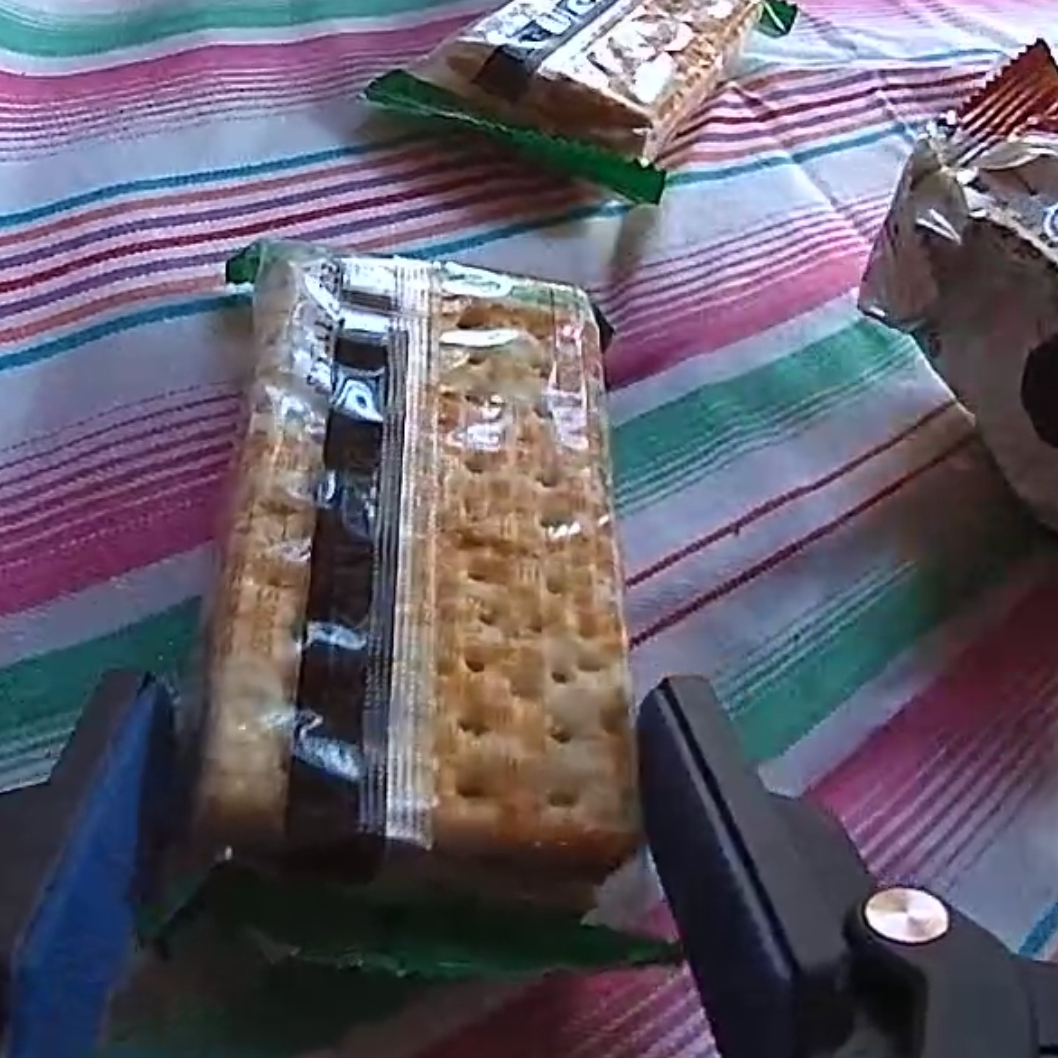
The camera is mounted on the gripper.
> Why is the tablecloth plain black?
It isn't; it has multicoloured stripes.
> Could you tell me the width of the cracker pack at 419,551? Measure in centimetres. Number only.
4.7
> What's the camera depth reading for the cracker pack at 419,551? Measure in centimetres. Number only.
12.7
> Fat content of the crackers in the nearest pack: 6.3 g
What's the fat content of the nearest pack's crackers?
The fat content is 6.3 g.
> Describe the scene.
A gripper with dark jaws is positioned around a clear-wrapped pack of crackers on a striped cloth. Another similar pack with green ends lies behind it, and a shiny crinkled wrapper sits at the right edge.
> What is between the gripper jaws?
A clear-wrapped pack of crackers with green ends is between the jaws, on the striped cloth.
